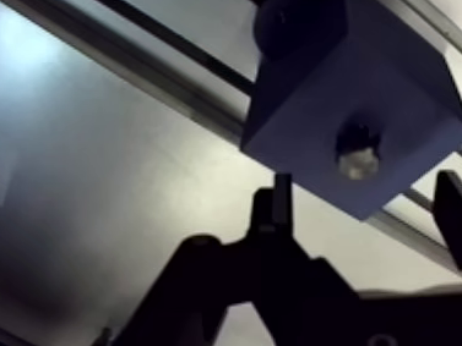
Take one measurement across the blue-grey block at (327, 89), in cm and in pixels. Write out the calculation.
Actual size ≈ 11.0 cm
Endpoints: (254, 32), (429, 169)
Apparent size = √((429 − 254)² + (169 − 32)²) = 222 px
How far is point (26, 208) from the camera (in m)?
0.34
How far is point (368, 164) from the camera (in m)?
0.19
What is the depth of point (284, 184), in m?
0.16
